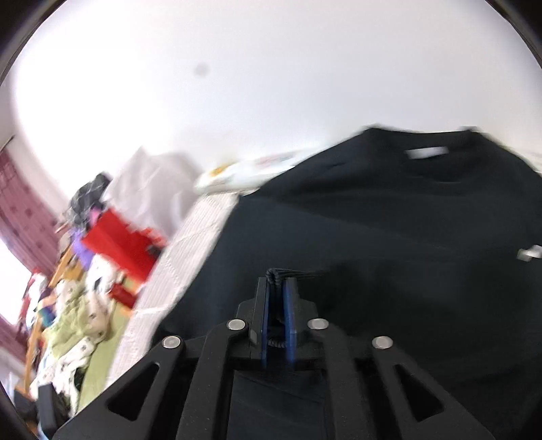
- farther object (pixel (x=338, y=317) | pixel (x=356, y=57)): pixel (x=356, y=57)
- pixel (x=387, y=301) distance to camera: 151 mm
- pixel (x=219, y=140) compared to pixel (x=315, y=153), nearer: pixel (x=315, y=153)
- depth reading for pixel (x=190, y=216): 397 mm
